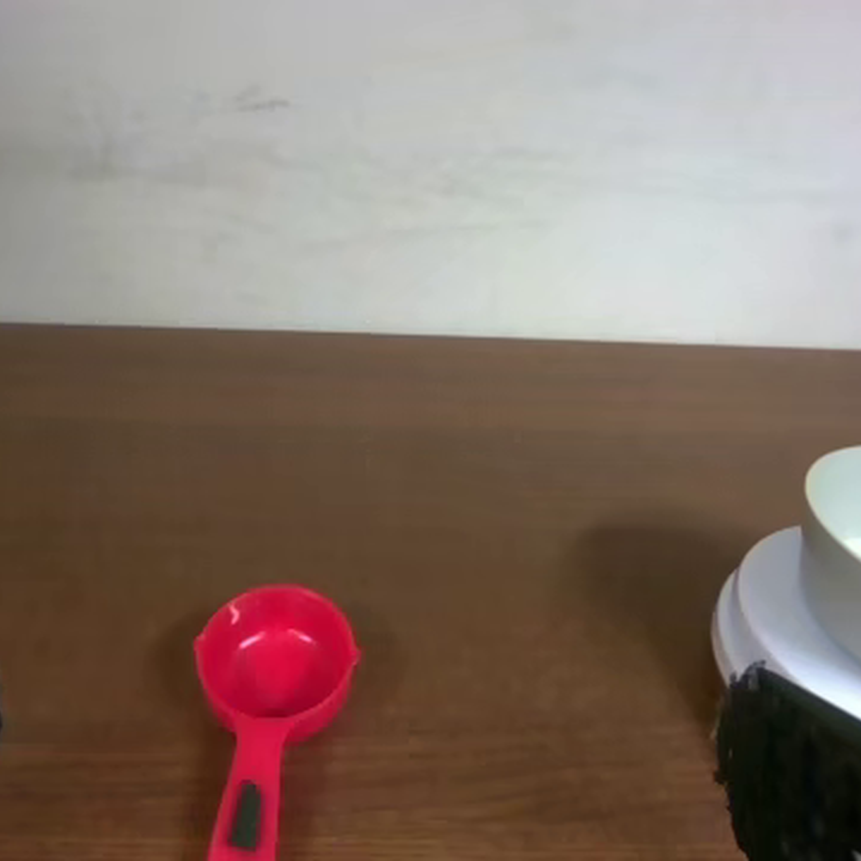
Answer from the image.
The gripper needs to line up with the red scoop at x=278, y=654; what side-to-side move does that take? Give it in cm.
4 left
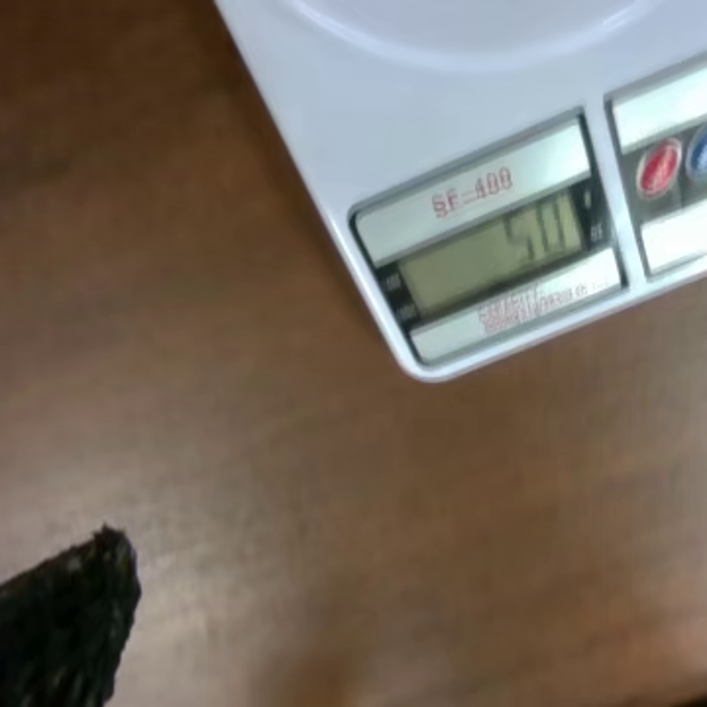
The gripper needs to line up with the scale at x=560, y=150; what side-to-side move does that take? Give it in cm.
3 right
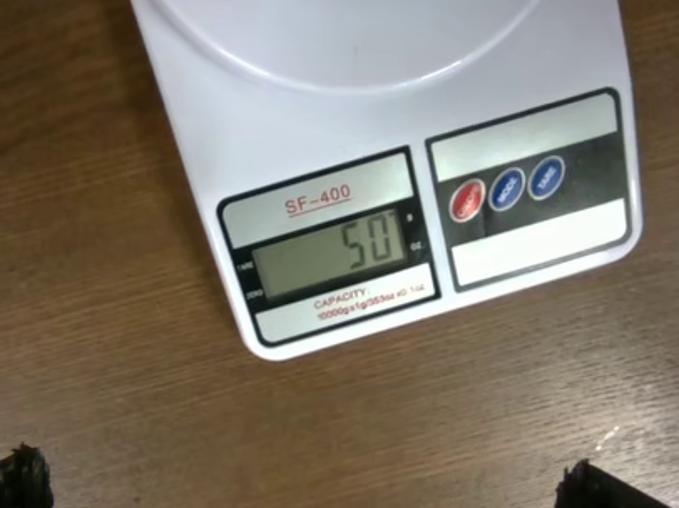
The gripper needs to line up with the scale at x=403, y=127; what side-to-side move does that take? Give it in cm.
3 right
